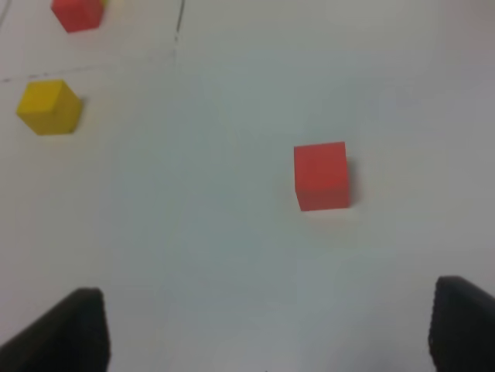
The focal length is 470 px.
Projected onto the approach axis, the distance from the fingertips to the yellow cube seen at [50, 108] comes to 33.9 cm.
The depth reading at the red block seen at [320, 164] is 35.6 cm.
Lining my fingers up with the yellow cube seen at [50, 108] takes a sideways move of 17.6 cm to the left.
